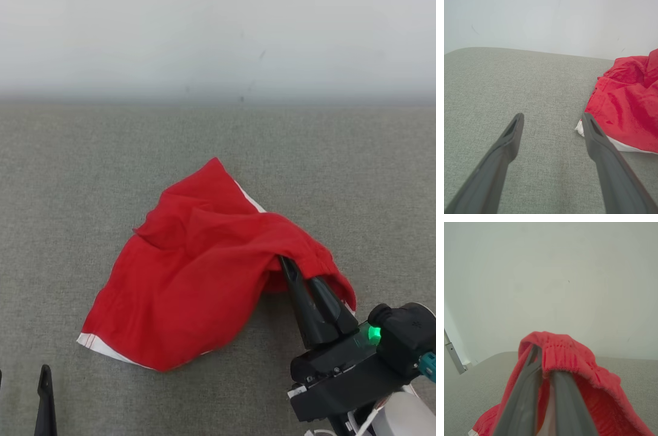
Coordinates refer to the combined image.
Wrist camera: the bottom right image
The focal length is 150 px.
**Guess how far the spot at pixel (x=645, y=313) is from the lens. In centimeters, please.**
47.1 cm.

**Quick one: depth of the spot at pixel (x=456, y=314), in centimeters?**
102.1 cm.

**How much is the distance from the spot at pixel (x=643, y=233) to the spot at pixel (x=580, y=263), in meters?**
0.201 m.

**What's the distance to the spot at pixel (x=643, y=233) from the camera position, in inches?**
16.6 in.

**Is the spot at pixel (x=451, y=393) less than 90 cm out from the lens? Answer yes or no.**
Yes.

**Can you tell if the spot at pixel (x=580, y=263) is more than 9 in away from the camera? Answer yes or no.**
Yes.

